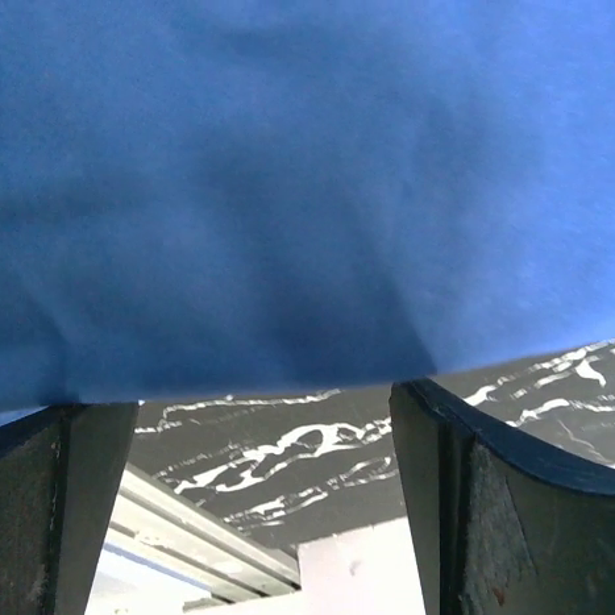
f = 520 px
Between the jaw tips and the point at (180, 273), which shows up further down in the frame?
the jaw tips

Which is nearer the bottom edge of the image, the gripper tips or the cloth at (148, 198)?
the gripper tips

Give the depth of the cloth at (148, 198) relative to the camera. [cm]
9.1cm

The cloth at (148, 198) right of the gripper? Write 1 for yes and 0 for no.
0

